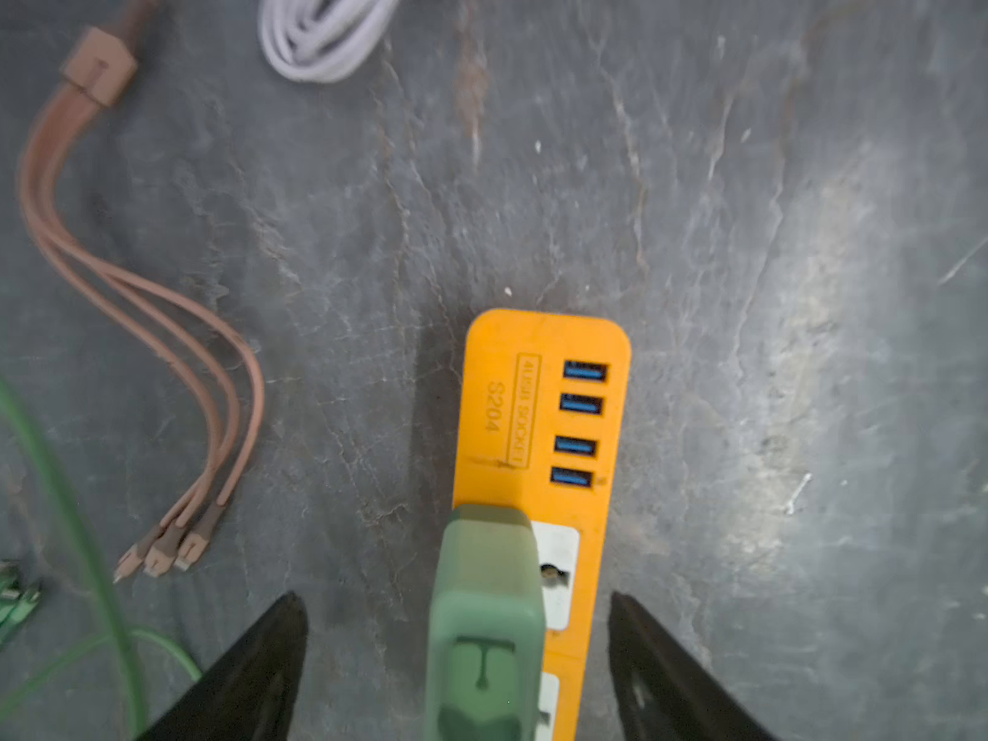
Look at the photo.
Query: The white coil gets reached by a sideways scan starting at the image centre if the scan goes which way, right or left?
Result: left
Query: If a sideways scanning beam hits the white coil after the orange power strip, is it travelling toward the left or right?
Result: left
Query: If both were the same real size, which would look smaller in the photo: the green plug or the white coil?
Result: the white coil
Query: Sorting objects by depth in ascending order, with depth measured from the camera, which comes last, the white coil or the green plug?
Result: the white coil
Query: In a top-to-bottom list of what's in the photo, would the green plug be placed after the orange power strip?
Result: yes
